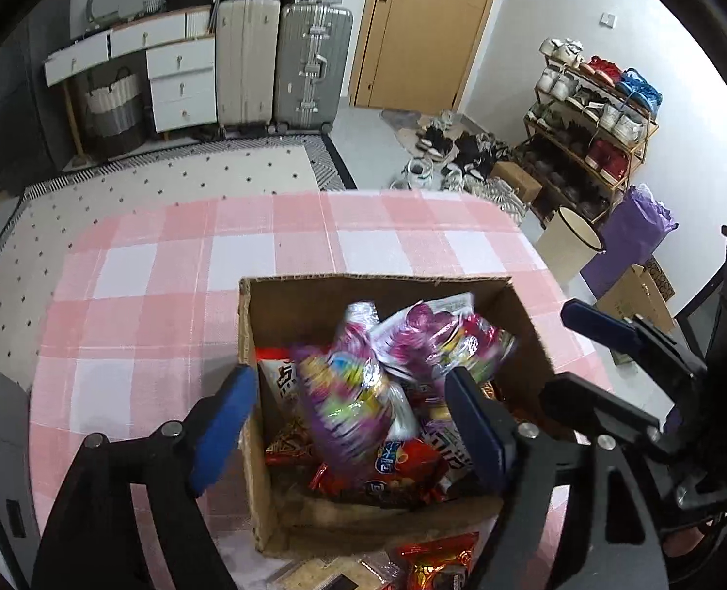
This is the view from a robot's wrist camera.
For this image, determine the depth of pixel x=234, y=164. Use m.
Around 1.39 m
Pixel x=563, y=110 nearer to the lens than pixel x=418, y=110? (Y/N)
Y
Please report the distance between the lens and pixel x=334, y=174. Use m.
Around 1.49 m
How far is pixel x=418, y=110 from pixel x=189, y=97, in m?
Around 2.08 m
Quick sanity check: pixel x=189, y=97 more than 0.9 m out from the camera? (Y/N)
Y
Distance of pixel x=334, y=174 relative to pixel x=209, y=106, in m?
Around 0.91 m
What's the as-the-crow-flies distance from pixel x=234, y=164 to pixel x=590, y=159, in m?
Around 2.13 m
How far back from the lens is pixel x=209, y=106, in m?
Around 1.35 m
